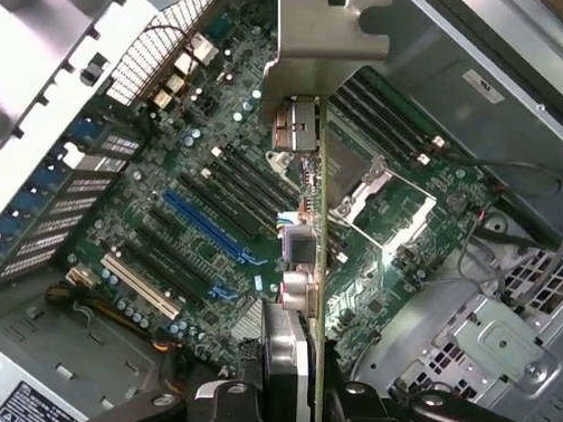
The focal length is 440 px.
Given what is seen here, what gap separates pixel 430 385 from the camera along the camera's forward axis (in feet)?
1.361

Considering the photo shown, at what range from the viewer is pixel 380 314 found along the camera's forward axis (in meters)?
0.426

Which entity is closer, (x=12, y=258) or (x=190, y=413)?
(x=190, y=413)

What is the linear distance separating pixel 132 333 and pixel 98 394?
4.27 inches

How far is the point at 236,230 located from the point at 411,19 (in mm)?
225

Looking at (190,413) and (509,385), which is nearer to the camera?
(190,413)

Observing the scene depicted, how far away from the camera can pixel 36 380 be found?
0.266 metres

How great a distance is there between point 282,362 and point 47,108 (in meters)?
0.212

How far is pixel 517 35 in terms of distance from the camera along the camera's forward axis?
1.460 feet

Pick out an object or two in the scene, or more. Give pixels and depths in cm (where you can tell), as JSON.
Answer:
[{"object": "motherboard", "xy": [185, 198], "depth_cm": 40.6}, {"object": "gpu", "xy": [314, 232]}, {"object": "silver bracket", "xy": [323, 29], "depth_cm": 9.7}]

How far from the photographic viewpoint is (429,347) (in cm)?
44.5

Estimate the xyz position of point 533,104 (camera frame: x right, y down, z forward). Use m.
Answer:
(0.151, -0.064, 0.271)

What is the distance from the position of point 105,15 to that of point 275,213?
0.246m

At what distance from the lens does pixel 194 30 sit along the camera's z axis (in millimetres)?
368

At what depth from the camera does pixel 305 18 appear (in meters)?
0.097

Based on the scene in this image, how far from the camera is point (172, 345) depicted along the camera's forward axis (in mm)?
362

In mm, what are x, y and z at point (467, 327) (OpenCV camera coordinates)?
(147, 92, 350)

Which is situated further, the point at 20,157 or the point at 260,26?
the point at 260,26
